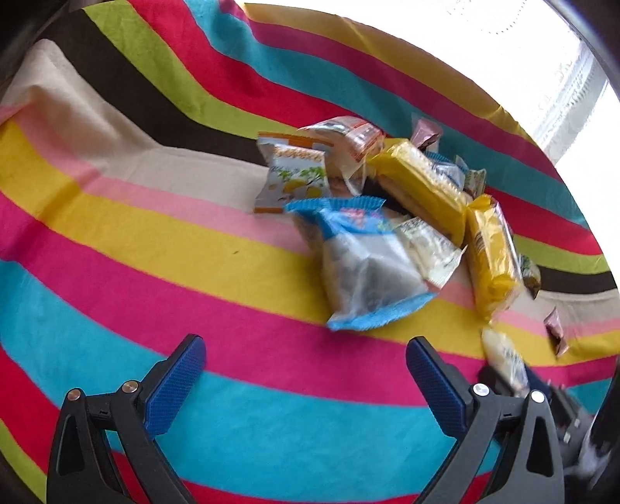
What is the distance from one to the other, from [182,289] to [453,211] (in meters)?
0.226

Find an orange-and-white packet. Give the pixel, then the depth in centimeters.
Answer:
(291, 178), 15.6 centimeters

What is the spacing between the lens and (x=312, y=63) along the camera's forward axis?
0.232 m

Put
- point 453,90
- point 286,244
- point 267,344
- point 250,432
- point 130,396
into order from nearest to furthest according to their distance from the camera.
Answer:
point 130,396
point 250,432
point 267,344
point 286,244
point 453,90

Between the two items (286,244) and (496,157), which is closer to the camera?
(286,244)

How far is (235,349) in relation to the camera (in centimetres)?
11.6

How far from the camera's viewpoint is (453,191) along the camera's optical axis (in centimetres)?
19.9

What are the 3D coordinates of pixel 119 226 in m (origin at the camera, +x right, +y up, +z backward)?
(-0.132, 0.029, -0.131)

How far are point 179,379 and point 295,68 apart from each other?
0.348 m

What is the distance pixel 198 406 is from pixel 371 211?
0.158 metres

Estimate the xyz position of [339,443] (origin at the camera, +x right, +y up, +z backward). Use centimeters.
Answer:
(1.8, -9.3, -10.1)

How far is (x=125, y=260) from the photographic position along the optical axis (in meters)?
0.121

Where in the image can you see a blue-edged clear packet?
(364, 271)

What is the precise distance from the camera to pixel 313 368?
12.1cm

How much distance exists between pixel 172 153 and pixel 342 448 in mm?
264

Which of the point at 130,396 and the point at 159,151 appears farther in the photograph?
the point at 159,151

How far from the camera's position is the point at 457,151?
27.1cm

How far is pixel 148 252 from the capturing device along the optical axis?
5.06 inches

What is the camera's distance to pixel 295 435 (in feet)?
0.327
